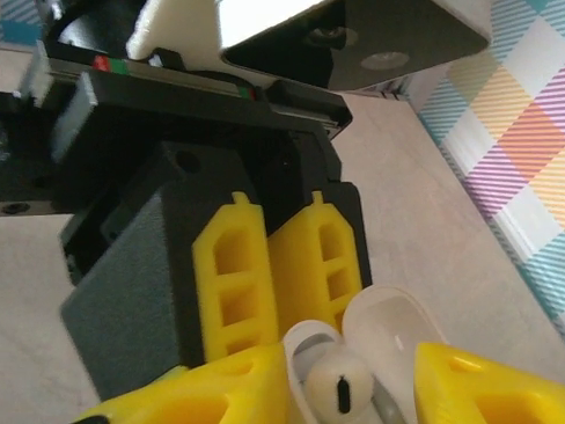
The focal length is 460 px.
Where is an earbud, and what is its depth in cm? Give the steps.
Location: (339, 385)
Opposite edges: (312, 366), (367, 420)
Size in the image = √((367 - 312)² + (420 - 366)²) = 77 px
Real size ≈ 1.7 cm
Distance from the camera = focal length × real size / size in the image = 460 × 1.7 / 77 = 10.2 cm
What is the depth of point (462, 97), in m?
0.786
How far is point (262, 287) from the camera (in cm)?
10.2
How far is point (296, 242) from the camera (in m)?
0.121
